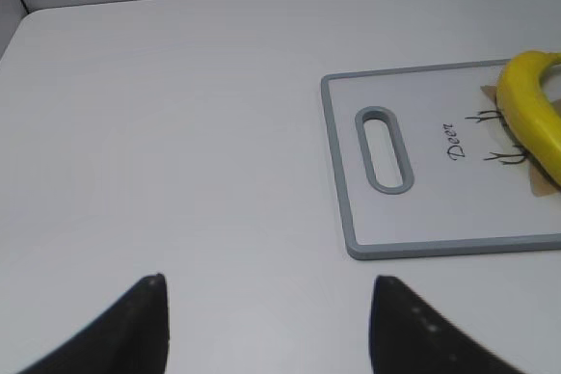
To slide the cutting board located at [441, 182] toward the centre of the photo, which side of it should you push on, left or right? right
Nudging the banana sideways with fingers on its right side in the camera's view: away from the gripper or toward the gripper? toward the gripper
